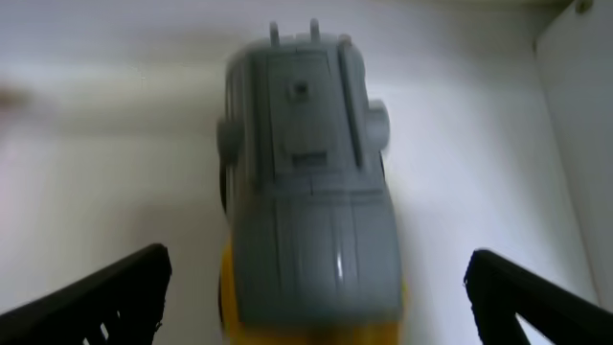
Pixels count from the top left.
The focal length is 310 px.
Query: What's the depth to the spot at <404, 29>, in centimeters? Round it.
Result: about 18 cm
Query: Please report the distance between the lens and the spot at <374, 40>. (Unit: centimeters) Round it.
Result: about 17 cm
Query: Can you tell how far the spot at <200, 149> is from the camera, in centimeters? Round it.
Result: about 15 cm
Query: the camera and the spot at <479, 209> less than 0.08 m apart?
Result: no
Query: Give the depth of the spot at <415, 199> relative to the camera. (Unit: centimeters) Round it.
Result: about 14 cm
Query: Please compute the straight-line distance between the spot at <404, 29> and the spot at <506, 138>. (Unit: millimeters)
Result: about 82 mm
